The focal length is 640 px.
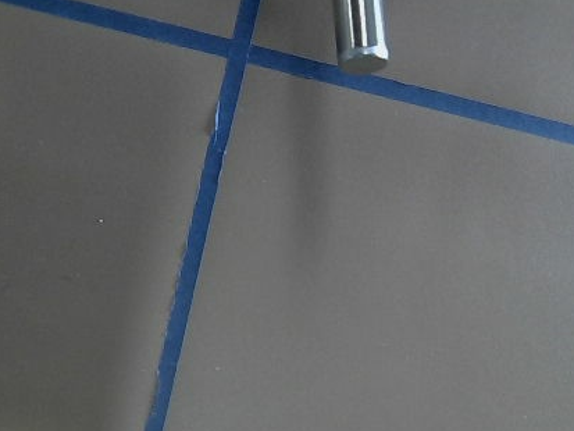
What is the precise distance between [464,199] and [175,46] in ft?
0.58

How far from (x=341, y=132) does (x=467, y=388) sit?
0.524ft

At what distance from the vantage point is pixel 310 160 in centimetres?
35.2

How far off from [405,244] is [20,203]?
0.21 metres

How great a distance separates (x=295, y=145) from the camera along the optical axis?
1.152 ft

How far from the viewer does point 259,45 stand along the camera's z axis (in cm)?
35.0

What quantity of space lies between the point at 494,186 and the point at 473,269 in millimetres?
47

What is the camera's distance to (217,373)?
0.35m

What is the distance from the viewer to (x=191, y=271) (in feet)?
1.15

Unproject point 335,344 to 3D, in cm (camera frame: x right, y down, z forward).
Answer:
(2.7, 7.1, 35.2)

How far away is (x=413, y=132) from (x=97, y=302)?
0.19m

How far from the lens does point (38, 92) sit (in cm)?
34.6

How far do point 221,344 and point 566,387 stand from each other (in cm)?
19.7

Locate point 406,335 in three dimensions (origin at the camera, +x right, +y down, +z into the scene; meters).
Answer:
(0.067, 0.067, 0.353)

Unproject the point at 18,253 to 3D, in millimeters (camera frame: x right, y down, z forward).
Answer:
(-142, 21, 345)

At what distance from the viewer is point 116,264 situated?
0.35 m

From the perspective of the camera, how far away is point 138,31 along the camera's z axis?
34.7cm

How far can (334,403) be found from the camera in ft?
1.15
